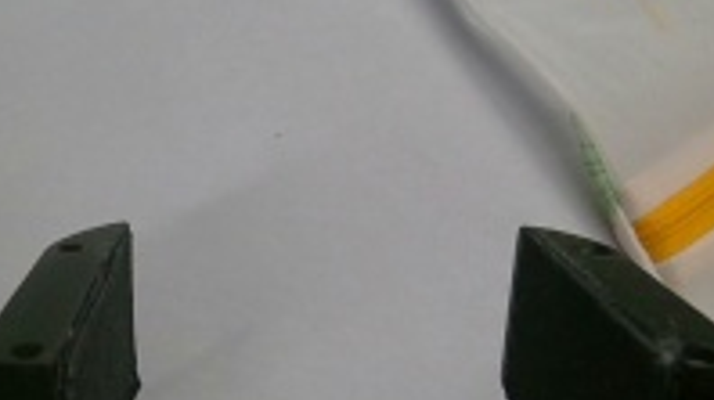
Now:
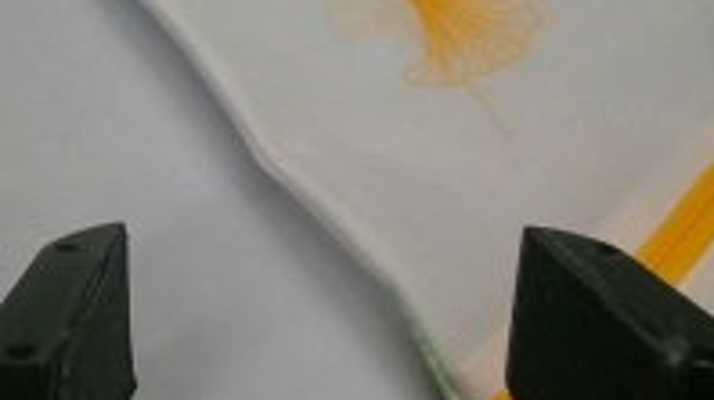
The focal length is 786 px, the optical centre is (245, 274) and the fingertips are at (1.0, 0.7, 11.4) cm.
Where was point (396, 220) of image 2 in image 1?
[573, 74]
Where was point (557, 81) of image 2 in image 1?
out of view
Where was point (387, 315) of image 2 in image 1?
[559, 144]
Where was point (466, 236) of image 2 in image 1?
[630, 93]
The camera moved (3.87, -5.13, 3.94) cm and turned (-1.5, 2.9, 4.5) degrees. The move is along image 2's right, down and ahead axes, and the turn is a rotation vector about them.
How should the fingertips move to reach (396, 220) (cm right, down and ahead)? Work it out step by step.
Match in image 1: (573, 74)
Lens distortion: small
Corrected for the turn = (573, 74) rotated by (1.5, -2.9, -4.5) degrees = (512, 33)
Parallax in y = 33 - 220 = -187 px
Pixels from centre = 33 - 274 = -241 px
Depth = (focal length * move down - pixels from centre * move ahead) / parallax = (786 * (-5.13) - (-241) * 3.94) / (-187) = (-4032.18 - (-949.54)) / (-187) = -3082.64 / (-187) = 16.5 cm
Right of the camera = (x - centre x) * depth / focal length = (396 - 245) * 16.5 / 786 = 3.2 cm
Down from the camera = (y - centre y) * depth / focal length = (220 - 274) * 16.5 / 786 = -1.1 cm
Offset = (right, down, depth) - fingertips = (3.2, -1.1, 16.5) - (1.0, 0.7, 11.4) = (2.2, -1.8, 5.1) cm
Between the fingers? no
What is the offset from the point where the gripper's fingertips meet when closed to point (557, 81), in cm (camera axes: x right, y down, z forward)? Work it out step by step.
Match in image 1: out of view, so can't triangulate
Depth by eye ~ 19.9 cm
Right of the camera = (x - centre x) * depth / focal length = (557 - 245) * 19.9 / 786 = 7.9 cm
Down from the camera = (y - centre y) * depth / focal length = (81 - 274) * 19.9 / 786 = -4.9 cm
Offset = (right, down, depth) - fingertips = (7.9, -4.9, 19.9) - (1.0, 0.7, 11.4) = (6.9, -5.6, 8.5) cm
Between the fingers? no
